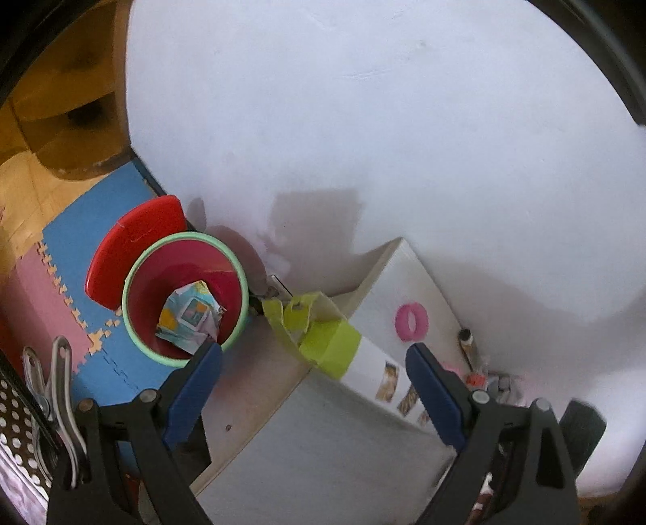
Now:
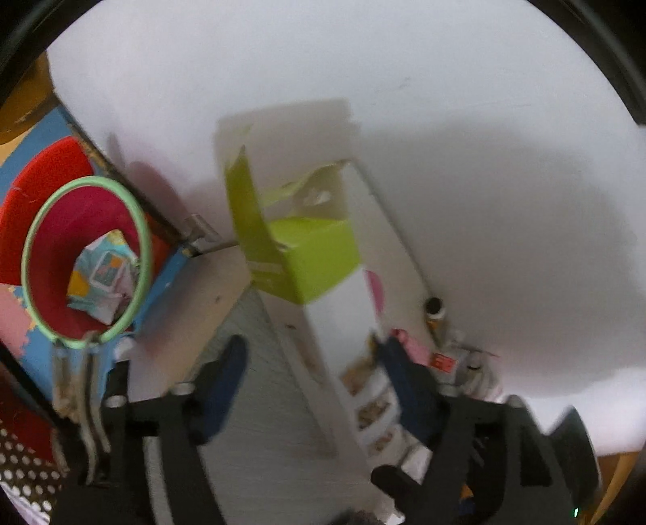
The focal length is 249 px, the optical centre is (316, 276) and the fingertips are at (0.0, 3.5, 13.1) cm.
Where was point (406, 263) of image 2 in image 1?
[442, 302]
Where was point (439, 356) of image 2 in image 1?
[472, 376]
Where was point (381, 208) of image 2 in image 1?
[421, 264]
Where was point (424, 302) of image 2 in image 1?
[457, 332]
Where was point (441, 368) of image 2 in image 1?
[474, 384]
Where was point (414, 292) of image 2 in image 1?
[448, 325]
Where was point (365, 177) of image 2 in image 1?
[411, 247]
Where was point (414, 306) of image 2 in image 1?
[450, 336]
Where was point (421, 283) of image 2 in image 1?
[454, 318]
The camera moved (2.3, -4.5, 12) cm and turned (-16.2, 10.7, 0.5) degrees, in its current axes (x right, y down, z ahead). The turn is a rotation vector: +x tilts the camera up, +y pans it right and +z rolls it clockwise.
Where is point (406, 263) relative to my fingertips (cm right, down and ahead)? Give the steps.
Same point in image 1: (442, 302)
Lens distortion: too large to triangulate
Depth by eye ~ 23.8 cm
Right of the camera ~ 9.0 cm
Down from the camera ~ -1.4 cm
Offset = (right, down, depth) - fingertips = (9.0, -1.4, 23.8) - (0.0, 3.5, 13.1) = (9.0, -4.9, 10.7) cm
Between the fingers? no
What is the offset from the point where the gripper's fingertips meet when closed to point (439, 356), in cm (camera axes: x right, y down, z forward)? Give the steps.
Same point in image 1: (472, 376)
Lens distortion: too large to triangulate
Depth by eye ~ 25.1 cm
Right of the camera ~ 14.1 cm
Down from the camera ~ 9.1 cm
Offset = (right, down, depth) - fingertips = (14.1, 9.1, 25.1) - (0.0, 3.5, 13.1) = (14.1, 5.6, 12.0) cm
Between the fingers? no
